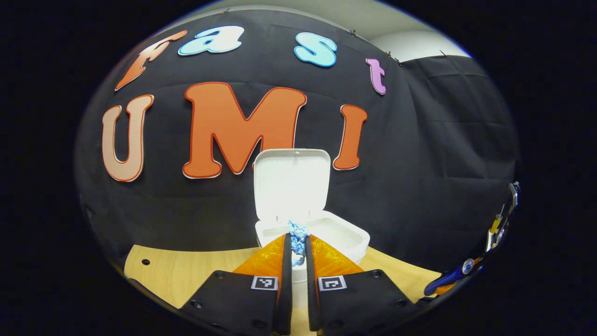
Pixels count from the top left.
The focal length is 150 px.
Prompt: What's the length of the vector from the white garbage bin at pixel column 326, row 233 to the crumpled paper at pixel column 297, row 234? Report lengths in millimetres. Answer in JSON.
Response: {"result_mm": 272}

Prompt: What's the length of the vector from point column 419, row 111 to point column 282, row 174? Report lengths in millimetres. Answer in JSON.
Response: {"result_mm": 822}

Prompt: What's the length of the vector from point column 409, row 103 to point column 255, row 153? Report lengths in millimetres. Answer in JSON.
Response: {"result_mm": 842}

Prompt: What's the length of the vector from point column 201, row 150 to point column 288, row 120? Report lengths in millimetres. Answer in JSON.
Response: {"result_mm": 265}

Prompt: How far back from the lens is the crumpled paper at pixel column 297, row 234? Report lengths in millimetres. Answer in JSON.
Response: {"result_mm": 133}

